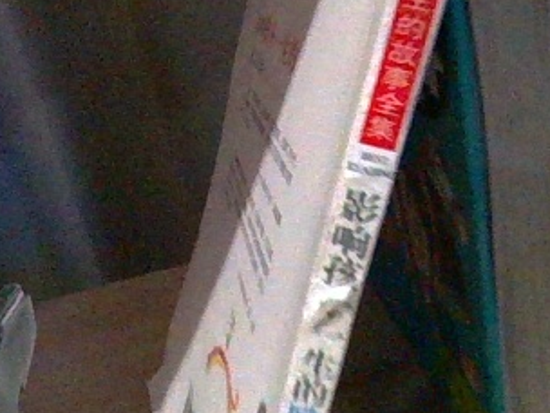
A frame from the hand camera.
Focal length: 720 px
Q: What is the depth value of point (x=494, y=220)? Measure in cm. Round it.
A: 17
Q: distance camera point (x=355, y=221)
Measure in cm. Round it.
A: 11
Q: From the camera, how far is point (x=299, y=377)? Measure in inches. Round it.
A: 5
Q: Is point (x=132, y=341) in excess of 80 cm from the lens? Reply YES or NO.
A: NO
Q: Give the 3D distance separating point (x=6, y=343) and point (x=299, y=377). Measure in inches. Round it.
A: 2
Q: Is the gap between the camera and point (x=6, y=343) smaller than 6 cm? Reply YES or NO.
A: NO
